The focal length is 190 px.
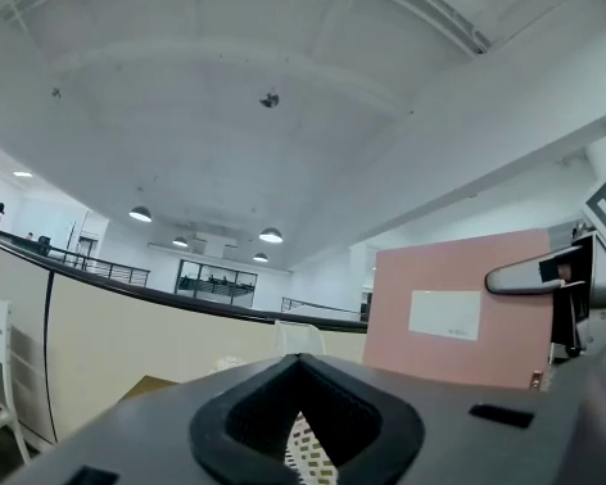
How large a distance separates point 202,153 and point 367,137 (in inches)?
118.85

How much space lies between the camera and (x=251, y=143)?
3.14 metres

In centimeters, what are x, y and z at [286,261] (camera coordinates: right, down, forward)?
(-55.9, 65.3, 671.9)

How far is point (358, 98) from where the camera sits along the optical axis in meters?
2.12

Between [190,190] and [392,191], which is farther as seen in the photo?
[190,190]

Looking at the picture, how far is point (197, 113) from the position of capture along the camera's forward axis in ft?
8.36

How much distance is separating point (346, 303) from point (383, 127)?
2.96 m

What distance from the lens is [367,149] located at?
2870 millimetres

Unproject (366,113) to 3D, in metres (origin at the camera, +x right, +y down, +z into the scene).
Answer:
(0.862, -1.746, 2.315)

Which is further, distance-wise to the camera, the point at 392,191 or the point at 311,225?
the point at 311,225

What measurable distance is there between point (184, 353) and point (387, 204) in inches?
96.89

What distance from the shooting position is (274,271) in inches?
260.40

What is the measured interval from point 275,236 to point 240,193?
151.6 centimetres

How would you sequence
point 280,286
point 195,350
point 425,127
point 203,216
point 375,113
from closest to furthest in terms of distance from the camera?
point 195,350 → point 425,127 → point 375,113 → point 203,216 → point 280,286

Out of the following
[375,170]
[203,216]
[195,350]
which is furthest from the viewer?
[203,216]

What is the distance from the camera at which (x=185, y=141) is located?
308.5cm

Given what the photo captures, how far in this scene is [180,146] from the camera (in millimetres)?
3182

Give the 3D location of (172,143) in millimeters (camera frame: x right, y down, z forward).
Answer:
(-2467, -1954, 3079)

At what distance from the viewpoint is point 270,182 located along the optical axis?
411.9 centimetres

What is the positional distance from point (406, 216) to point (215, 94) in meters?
3.01

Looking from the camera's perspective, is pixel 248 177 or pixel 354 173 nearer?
pixel 354 173

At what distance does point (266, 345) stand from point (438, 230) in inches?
150.77

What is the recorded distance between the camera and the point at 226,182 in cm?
417.9
